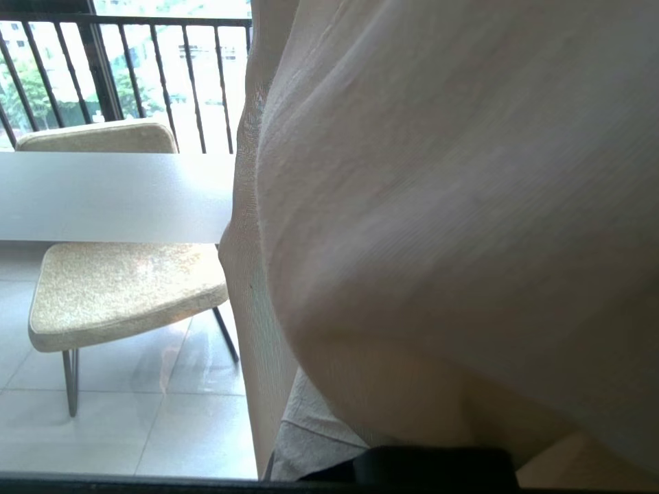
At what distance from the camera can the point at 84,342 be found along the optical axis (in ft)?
4.265

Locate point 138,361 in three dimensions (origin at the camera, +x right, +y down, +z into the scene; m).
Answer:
(-0.725, 0.440, 1.674)

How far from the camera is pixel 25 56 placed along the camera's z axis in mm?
1773

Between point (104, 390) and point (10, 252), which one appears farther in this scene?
point (10, 252)

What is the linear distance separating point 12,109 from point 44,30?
379 mm

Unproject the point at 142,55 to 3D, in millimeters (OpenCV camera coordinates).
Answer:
(-740, -759, 1754)

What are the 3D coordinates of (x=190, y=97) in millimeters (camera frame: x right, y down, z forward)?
(-576, -618, 1841)

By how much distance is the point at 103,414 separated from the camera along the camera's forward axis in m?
1.503

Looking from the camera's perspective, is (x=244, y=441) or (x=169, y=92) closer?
(x=244, y=441)

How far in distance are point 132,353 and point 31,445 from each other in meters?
0.420

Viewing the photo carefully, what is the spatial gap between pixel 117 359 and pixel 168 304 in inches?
19.85

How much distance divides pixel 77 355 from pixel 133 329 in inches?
17.62

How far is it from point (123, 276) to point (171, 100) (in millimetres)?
798

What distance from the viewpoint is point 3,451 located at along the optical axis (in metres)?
1.403

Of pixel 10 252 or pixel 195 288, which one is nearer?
pixel 195 288

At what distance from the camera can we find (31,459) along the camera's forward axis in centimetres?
138.2

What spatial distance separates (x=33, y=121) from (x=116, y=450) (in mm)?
1424

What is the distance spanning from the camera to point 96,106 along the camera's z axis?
1884 millimetres

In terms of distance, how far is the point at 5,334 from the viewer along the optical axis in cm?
176.5

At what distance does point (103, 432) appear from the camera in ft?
4.770

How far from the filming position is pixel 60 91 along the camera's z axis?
184.5cm
